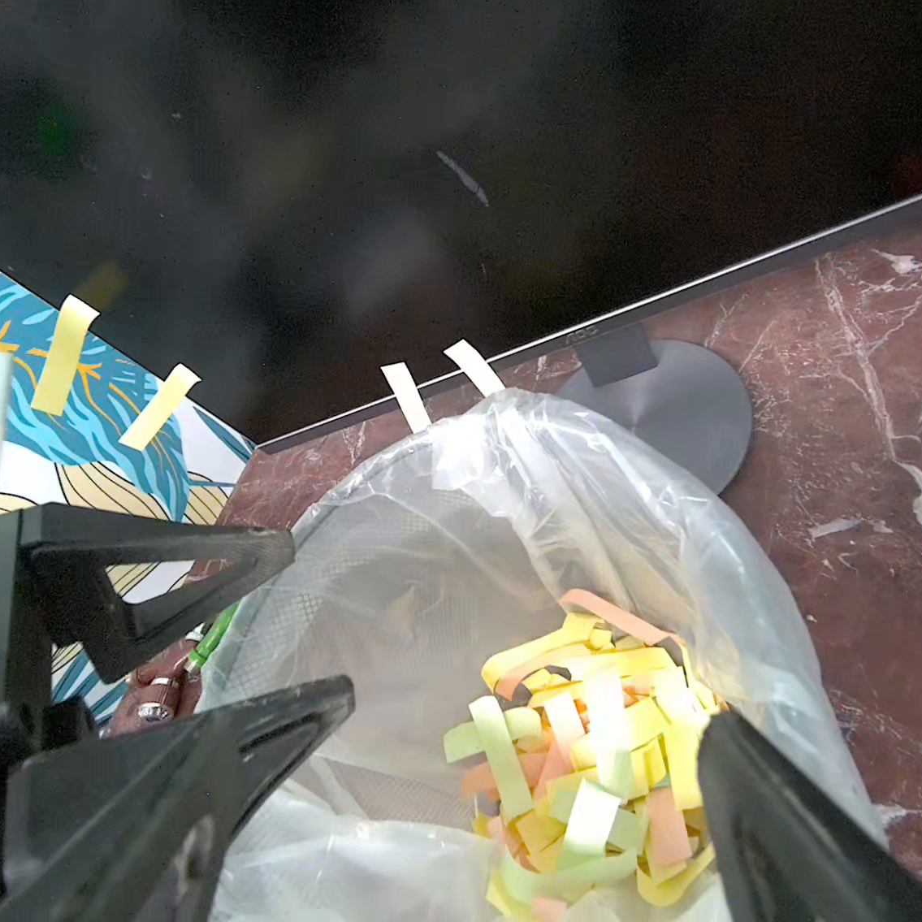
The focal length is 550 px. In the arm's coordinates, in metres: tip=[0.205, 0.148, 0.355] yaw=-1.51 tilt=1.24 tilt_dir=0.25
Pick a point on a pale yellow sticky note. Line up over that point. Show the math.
Pale yellow sticky note: pixel (59, 371)
Going straight down, the gripper lands at: (749, 890)
Offset right in the image ~ -0.307 m
Offset up in the image ~ 0.240 m
Image right, in the arm's axes = (cos(yaw), sin(yaw)) = (cos(-1.51), sin(-1.51)) = (0.061, -0.998)
Image up, in the arm's axes = (-sin(yaw), cos(yaw)) = (0.998, 0.061)
Move = offset right * image right + offset up * image up = -0.307 * (0.061, -0.998) + 0.240 * (0.998, 0.061) = (0.221, 0.321) m
Target = tip + move = (0.205, 0.148) + (0.221, 0.321) = (0.426, 0.469) m
Length of the move = sqrt(0.221**2 + 0.321**2) = 0.390 m
Lined up already (within 0.02 m)? 0.390 >= 0.02, so no
